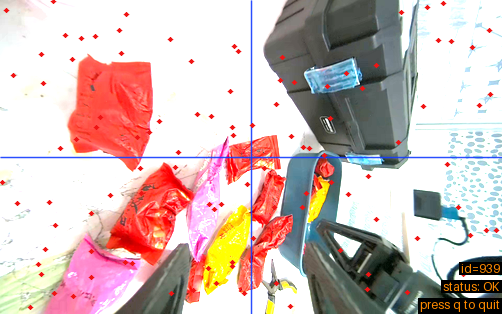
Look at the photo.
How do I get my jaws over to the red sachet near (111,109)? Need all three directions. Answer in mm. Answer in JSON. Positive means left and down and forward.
{"left_mm": 113, "down_mm": -52, "forward_mm": 84}
